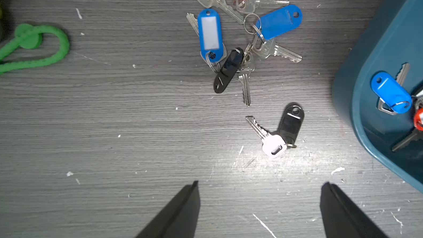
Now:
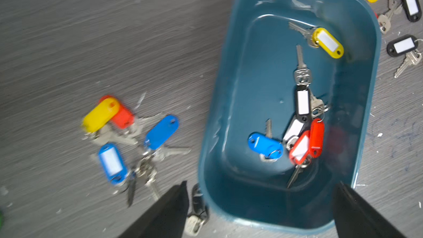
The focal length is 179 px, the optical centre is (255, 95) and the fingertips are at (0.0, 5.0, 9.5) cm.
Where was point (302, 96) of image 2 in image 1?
out of view
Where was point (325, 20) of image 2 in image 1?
out of view
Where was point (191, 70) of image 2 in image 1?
out of view
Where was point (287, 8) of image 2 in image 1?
out of view
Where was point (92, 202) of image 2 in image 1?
[172, 71]
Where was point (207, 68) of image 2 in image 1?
out of view
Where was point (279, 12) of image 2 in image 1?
out of view
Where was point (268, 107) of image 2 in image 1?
[415, 48]
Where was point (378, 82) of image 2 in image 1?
out of view
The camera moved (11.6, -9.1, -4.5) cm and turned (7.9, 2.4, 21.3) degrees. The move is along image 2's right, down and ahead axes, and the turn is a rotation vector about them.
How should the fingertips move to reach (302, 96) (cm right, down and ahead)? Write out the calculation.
Same point in image 1: out of view, so can't triangulate
Depth ≈ 24.4 cm
Right of the camera = (x − centre x) × depth / focal length = (302 − 255) × 24.4 / 179 = 6.4 cm
Down from the camera = (y − centre y) × depth / focal length = (96 − 95) × 24.4 / 179 = 0.1 cm
From the fingertips = (right, down, depth) − fingertips = (6.4, 0.1, 24.4) − (0.0, 5.0, 9.5) = (6.4, -4.9, 14.9) cm
Between the fingers? no
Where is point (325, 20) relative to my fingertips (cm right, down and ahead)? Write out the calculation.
Same point in image 1: out of view, so can't triangulate
Depth ≈ 24.0 cm
Right of the camera ≈ 9.4 cm
Down from the camera ≈ -9.3 cm
From the fingertips = (right, down, depth) − fingertips = (9.4, -9.3, 24.0) − (0.0, 5.0, 9.5) = (9.4, -14.3, 14.5) cm
Between the fingers? no
